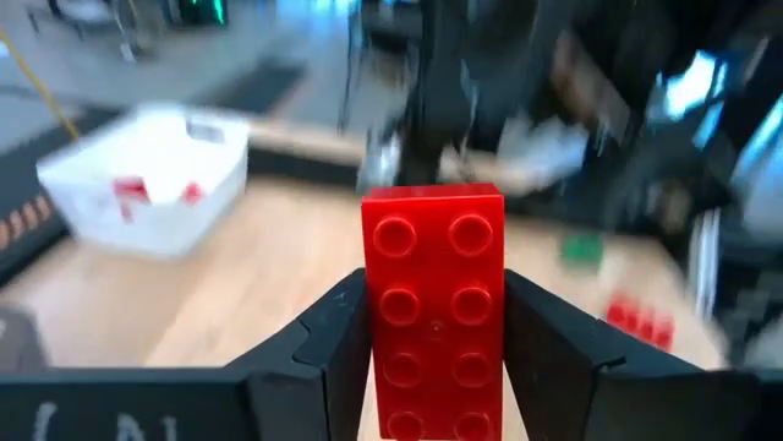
Quick one: the red block at [431, 226] or the green block at [580, 251], which is farther out from the camera? The green block
Edge to edge, how wide is the green block at [580, 251]? Approx. 5.3 cm
